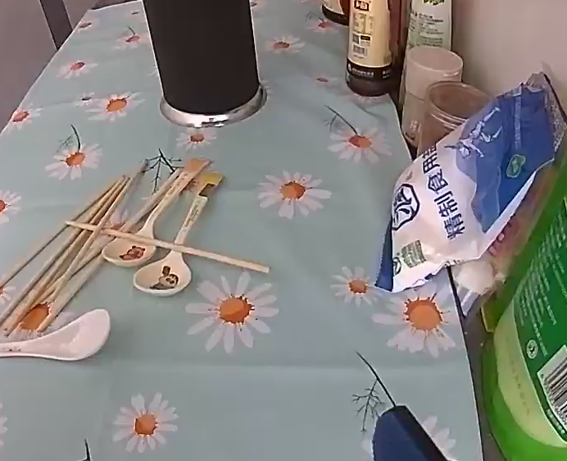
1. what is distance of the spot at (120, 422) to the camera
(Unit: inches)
Looks like 11.5 inches.
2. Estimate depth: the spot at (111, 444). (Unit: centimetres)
It's 28.2 centimetres away.
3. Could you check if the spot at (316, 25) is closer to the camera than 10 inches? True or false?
False.
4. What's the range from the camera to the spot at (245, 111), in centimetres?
The camera is 53.4 centimetres from the spot at (245, 111).
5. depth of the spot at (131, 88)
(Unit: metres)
The spot at (131, 88) sits about 0.598 metres away.
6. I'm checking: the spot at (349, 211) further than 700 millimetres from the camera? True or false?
False.
